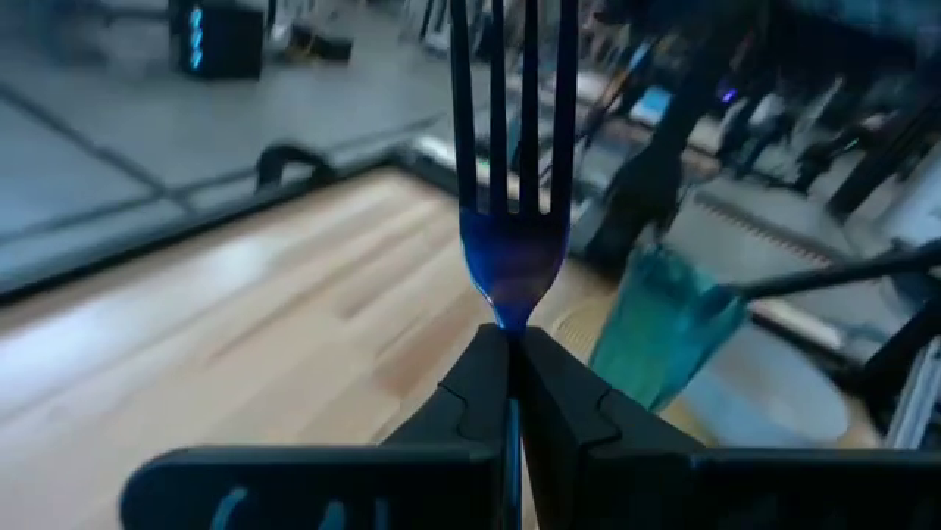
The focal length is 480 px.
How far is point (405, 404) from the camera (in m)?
0.396
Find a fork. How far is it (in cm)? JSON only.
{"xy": [510, 221], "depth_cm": 9.8}
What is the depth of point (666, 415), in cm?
46.9
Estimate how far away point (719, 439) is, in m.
0.446
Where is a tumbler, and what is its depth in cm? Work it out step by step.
Location: (662, 324)
Endpoints: (616, 299), (705, 361)
Size in the image = sqrt((705 - 616)^2 + (361 - 299)^2) = 108 px
True size: about 7.6 cm
Distance from the camera = focal length * true size / size in the image = 480 * 7.6 / 108 = 33.8 cm
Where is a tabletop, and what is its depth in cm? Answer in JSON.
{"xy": [266, 324], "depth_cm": 42.5}
